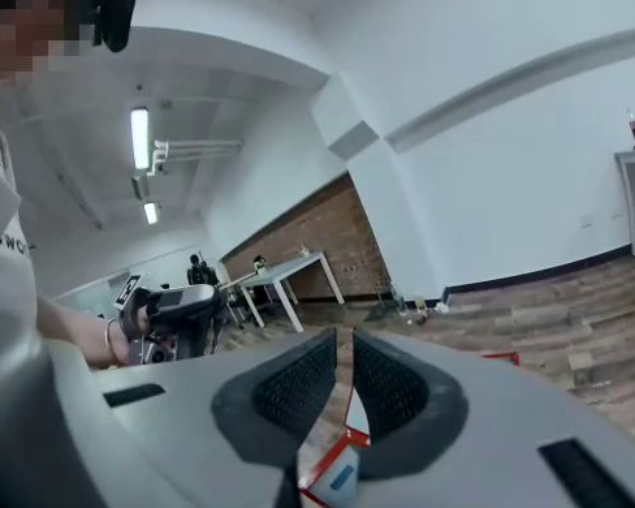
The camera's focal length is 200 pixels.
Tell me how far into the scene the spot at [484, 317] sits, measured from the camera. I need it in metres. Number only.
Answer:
1.05
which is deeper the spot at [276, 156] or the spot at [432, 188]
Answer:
spot at [276, 156]
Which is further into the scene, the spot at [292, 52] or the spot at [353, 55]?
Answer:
spot at [353, 55]
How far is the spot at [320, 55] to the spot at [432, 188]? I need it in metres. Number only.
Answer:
1.56
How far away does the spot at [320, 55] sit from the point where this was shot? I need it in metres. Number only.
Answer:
1.25
